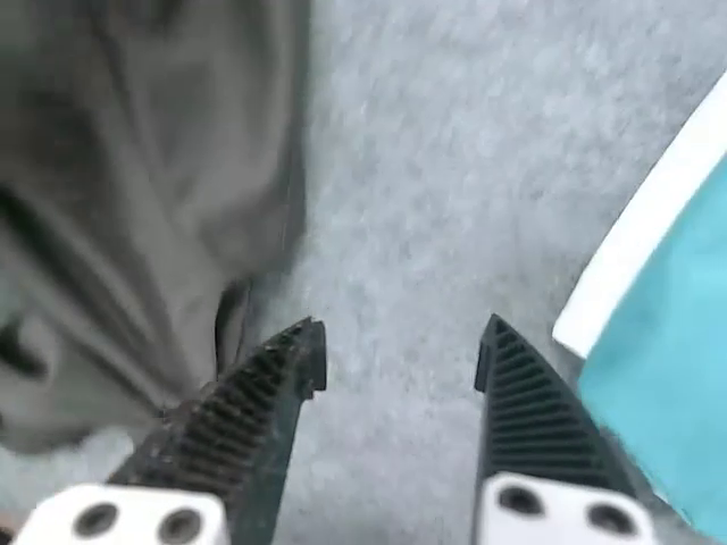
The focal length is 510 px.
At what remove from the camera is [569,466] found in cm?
8.6

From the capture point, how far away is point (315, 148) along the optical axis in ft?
0.670

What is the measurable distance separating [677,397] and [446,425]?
9.2 centimetres

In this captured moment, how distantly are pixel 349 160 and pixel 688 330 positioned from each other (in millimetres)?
139

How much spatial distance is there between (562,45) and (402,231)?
95mm

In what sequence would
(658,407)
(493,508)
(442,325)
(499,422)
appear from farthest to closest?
(442,325), (658,407), (499,422), (493,508)

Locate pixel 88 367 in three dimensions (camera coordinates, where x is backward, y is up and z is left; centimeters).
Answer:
(-21.6, -4.2, 11.2)

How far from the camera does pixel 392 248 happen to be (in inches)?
8.45

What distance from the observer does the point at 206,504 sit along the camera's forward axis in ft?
0.242

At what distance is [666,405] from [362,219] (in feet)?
0.431

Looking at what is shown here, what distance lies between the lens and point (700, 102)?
0.696ft

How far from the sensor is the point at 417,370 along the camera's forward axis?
22.7 cm

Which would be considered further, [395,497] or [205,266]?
[395,497]

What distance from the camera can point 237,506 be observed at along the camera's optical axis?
7.7cm

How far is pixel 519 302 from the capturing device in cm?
22.4

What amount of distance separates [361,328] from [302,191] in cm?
6.3

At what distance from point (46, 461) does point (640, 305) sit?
0.252m

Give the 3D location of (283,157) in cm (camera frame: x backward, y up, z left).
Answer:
(-20.4, 4.3, 2.9)

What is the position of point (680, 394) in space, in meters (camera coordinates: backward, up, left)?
(-0.186, -0.046, -0.116)

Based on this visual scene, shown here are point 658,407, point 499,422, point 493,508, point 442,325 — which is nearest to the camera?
point 493,508

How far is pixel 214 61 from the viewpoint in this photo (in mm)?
195

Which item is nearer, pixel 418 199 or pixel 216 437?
pixel 216 437

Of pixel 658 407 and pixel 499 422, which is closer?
pixel 499 422
